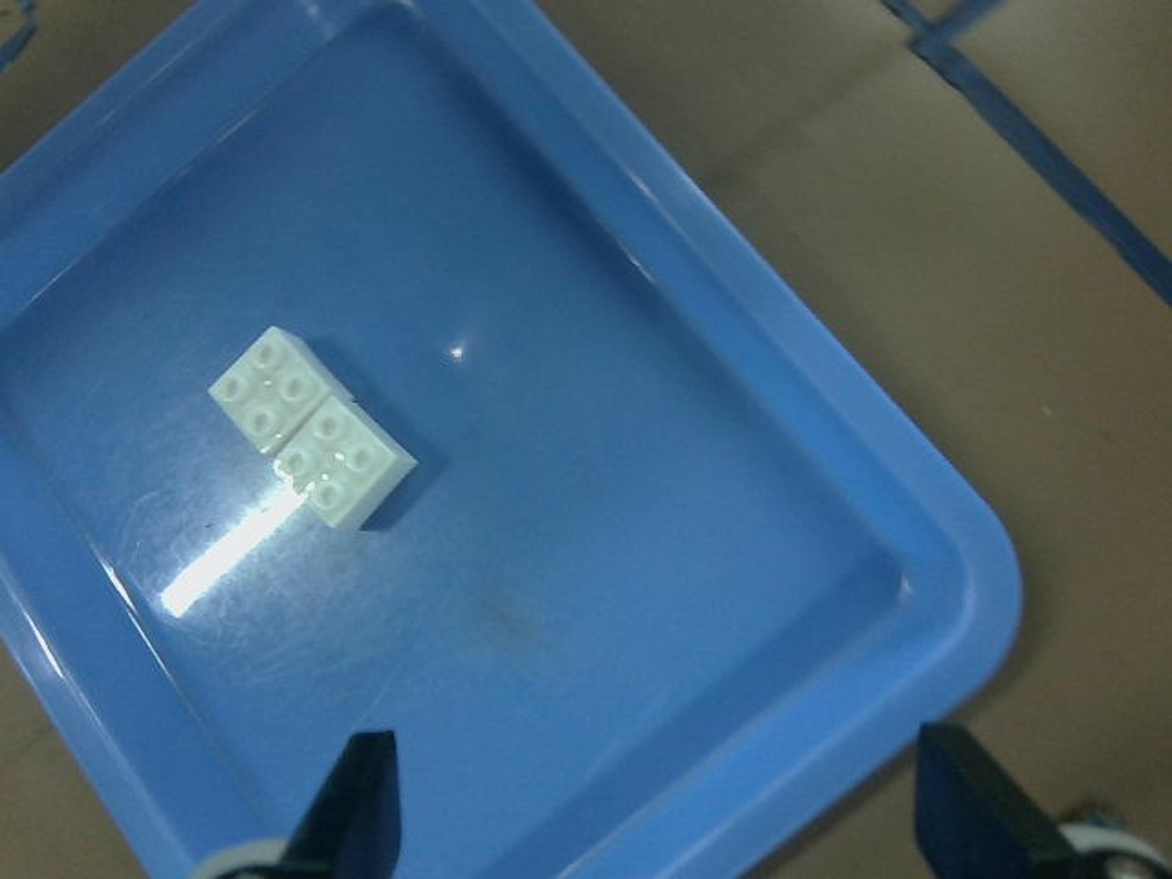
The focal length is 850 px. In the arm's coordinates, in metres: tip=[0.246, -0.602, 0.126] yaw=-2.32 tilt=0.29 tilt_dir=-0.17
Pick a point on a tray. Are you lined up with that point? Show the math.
Tray: at (672, 577)
Going straight down, the gripper lands at: (688, 670)
Gap right in the picture ≈ -0.005 m
Gap up in the picture ≈ 0.030 m
Picture right, in the arm's axes = (cos(yaw), sin(yaw)) = (cos(-2.32), sin(-2.32)) = (-0.681, -0.732)
Picture up, in the arm's axes = (-sin(yaw), cos(yaw)) = (0.732, -0.681)
Move = gap right × picture right + gap up × picture up = -0.005 × (-0.681, -0.732) + 0.030 × (0.732, -0.681) = (0.025, -0.017) m
New position = tip + move = (0.246, -0.602) + (0.025, -0.017) = (0.271, -0.619) m
Distance to move = √(0.025² + (-0.017)²) = 0.030 m
Lined up (within 0.02 m)? 0.030 ≥ 0.02, so no
